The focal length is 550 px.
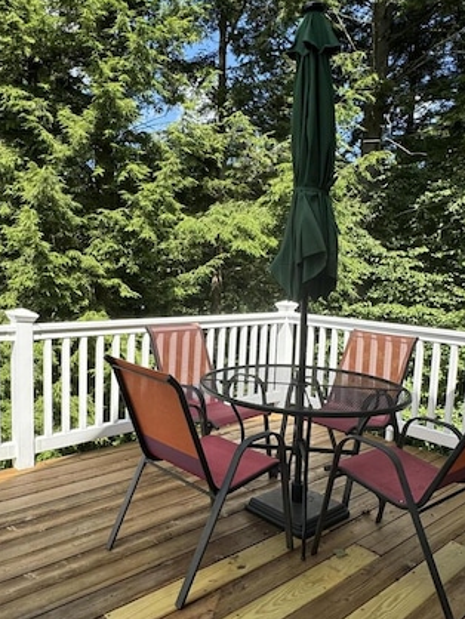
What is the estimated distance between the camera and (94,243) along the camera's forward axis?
7.13 m

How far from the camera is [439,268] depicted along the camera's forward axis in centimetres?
854

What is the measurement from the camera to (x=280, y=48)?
8645 mm

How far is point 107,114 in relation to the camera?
23.3 feet

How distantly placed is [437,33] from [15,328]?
29.6 feet

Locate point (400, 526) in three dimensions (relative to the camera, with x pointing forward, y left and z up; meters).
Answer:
(2.88, -0.86, -1.14)

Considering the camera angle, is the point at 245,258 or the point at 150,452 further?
the point at 245,258

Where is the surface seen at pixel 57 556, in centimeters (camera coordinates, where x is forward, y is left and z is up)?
(239, 80, -112)

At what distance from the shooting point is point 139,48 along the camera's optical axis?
702 cm

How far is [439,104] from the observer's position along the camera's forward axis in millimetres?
9540

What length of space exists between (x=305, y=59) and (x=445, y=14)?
26.9 feet

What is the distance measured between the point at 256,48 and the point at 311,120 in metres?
6.65

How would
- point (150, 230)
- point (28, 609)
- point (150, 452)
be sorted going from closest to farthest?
point (28, 609) → point (150, 452) → point (150, 230)

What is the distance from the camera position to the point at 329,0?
8.03m

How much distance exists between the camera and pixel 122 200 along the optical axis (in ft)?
24.9

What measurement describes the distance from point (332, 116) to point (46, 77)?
5805mm

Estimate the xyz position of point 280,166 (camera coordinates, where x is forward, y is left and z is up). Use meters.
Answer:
(7.86, -0.64, 1.99)

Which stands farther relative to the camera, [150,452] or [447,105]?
[447,105]

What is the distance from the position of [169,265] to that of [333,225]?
5287 millimetres

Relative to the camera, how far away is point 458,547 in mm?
2716

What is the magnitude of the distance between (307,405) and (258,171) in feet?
19.7

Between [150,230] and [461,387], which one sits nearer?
[150,230]

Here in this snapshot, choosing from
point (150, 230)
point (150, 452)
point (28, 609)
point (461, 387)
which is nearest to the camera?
point (28, 609)
